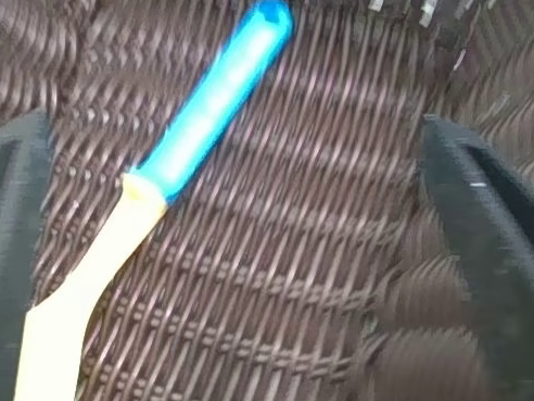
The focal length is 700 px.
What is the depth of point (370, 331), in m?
0.222
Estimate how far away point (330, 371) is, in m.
0.221
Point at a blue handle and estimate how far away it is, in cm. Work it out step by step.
Pixel: (234, 73)
Edges: (154, 185), (284, 3)
Apparent size = √((284 - 154)² + (185 - 3)²) = 224 px
Actual size ≈ 8.1 cm
Depth = focal length · actual size / apparent size = 700 · 8.1 / 224 = 25.3 cm
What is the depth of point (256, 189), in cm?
24.4
